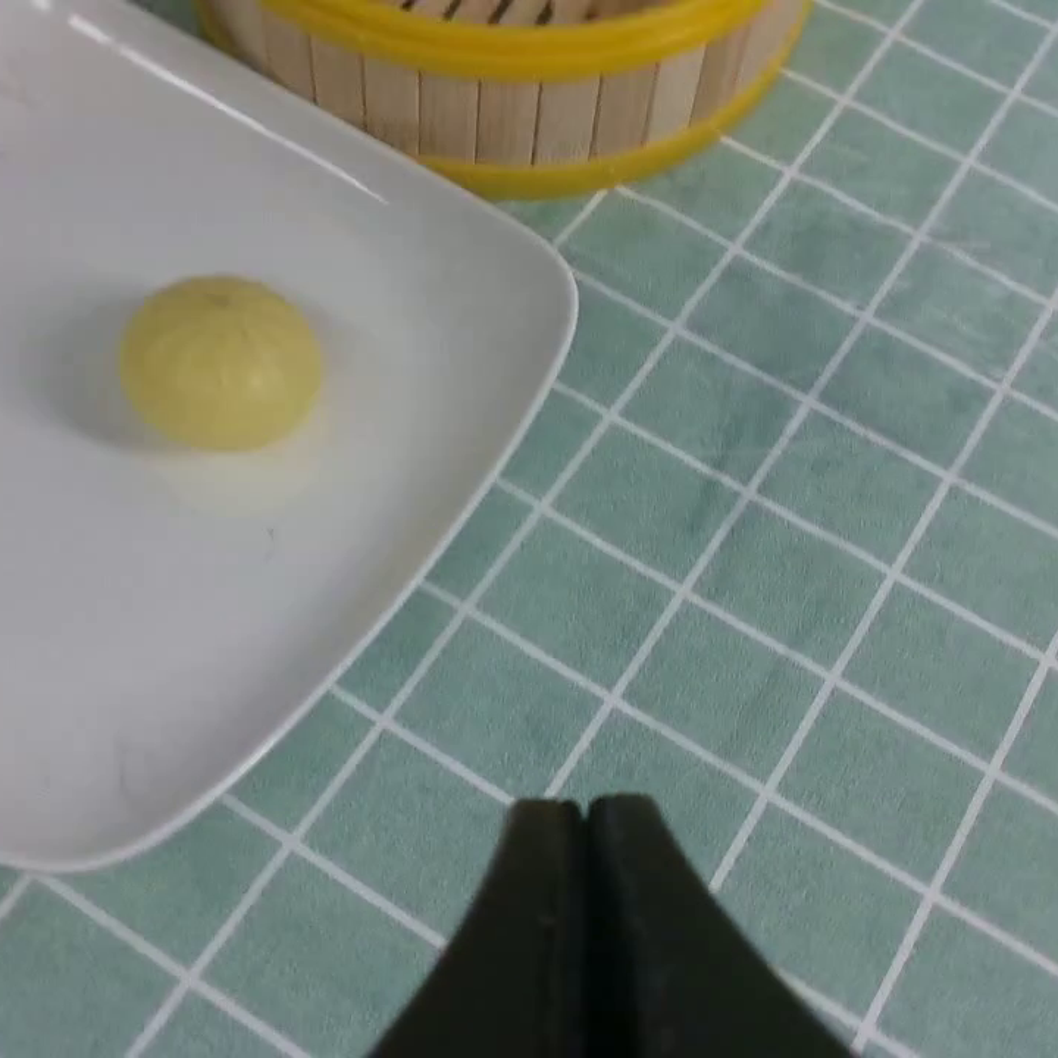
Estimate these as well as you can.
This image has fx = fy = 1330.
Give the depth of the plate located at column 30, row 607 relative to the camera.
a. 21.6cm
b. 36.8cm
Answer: b
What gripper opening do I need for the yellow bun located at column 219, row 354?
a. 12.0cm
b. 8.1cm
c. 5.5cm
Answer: c
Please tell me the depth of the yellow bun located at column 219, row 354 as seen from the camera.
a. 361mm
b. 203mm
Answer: a
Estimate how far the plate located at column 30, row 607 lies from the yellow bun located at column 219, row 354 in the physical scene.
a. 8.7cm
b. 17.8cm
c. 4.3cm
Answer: a
